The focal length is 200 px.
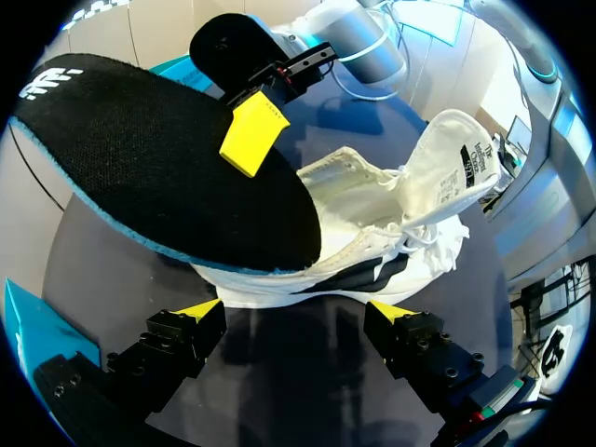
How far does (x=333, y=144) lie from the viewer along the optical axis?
0.31m

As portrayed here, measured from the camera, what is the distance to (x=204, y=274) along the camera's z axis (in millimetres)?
131

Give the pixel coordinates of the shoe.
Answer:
[372,237]

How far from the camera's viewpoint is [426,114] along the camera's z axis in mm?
1721

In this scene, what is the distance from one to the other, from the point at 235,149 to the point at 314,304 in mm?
157

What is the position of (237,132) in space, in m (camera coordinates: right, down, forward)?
(-0.026, -0.042, 0.077)

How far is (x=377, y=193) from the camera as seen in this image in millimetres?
135

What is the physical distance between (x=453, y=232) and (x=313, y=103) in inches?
15.55

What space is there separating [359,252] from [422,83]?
2.46m

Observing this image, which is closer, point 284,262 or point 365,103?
point 284,262

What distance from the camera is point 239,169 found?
0.269 ft

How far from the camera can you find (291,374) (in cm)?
14.7

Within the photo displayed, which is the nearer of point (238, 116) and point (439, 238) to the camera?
point (238, 116)

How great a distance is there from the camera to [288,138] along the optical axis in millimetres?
311

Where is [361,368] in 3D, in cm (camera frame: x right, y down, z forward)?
(6.4, 13.7, 14.9)

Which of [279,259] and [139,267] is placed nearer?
[279,259]

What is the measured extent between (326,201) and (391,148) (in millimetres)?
253

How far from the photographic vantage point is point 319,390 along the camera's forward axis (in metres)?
0.14
